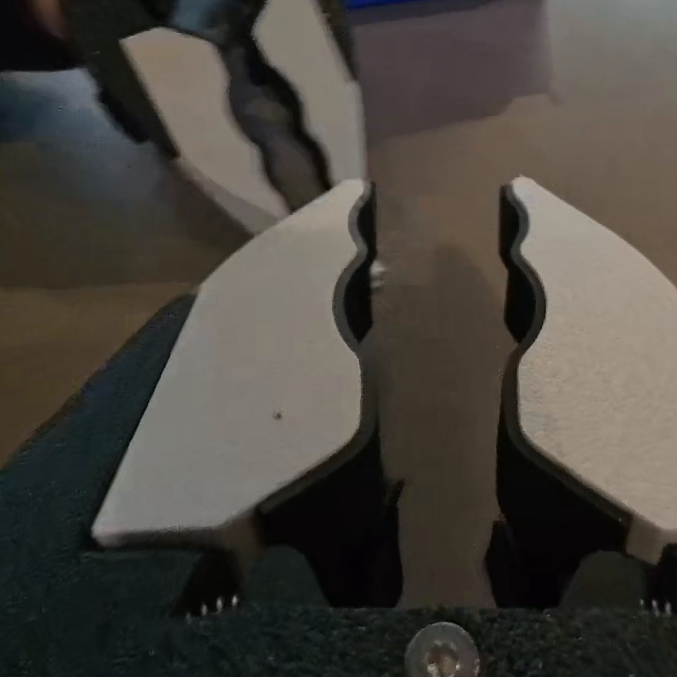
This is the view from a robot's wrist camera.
Tell me the distance from the camera to the spot at [630, 574]. Round it. Around 6 centimeters
Could you estimate how far the spot at [609, 40] is from the camera? Round it. Around 34 centimeters
Say the depth of the spot at [654, 325]. Round it. Around 8 centimeters
how far is the spot at [14, 338] from the spot at [536, 41] in real life
Round it. Around 31 centimeters
